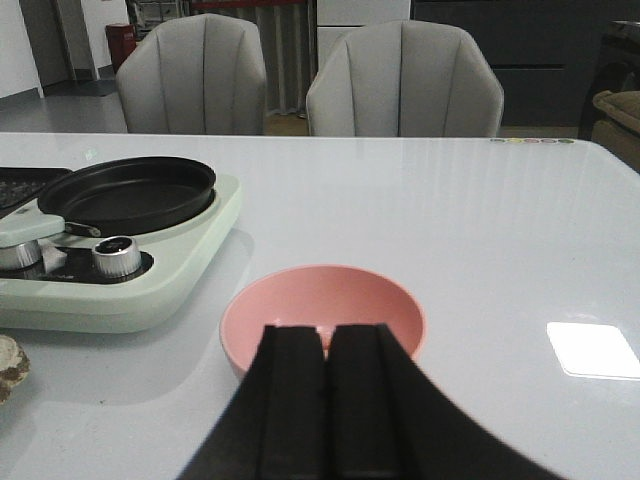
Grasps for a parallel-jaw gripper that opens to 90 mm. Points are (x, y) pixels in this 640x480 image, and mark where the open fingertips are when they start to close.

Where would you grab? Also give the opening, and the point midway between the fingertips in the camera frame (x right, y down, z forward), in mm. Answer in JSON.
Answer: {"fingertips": [[78, 271], [155, 255]], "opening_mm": 55, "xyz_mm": [-154, 27, 384]}

